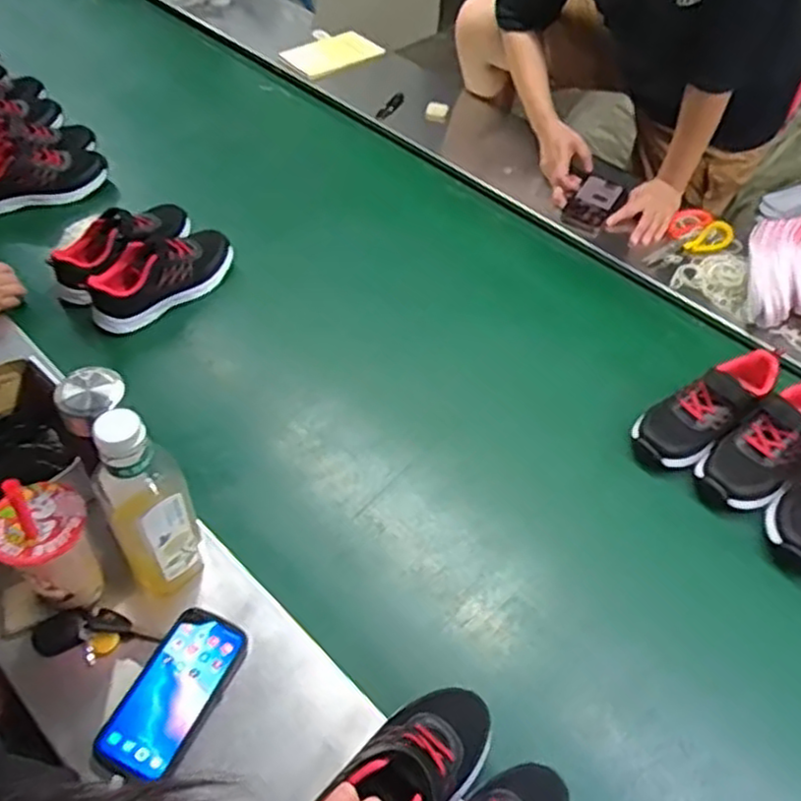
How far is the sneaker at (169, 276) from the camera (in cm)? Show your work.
Edge pixels: (91, 312), (229, 240)
True span across the view ~ 23.8 cm
Span in pixels = sqrt((229 - 91)**2 + (312 - 240)**2) = 156 px
Focal length ~ 710 px
Distance = focal length * true span / span in pixels = 710 * 23.8 / 156 = 108.3 cm
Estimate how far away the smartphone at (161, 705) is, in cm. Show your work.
Edge pixels: (223, 618), (118, 775)
True span across the view ~ 18.8 cm
Span in pixels = sqrt((223 - 118)**2 + (775 - 618)**2) = 189 px
Distance = focal length * true span / span in pixels = 710 * 18.8 / 189 = 70.6 cm
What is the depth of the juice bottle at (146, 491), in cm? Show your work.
Edge pixels: (109, 410), (184, 586)
True span across the view ~ 19.3 cm
Span in pixels = sqrt((184 - 109)**2 + (586 - 410)**2) = 191 px
Distance = focal length * true span / span in pixels = 710 * 19.3 / 191 = 71.7 cm
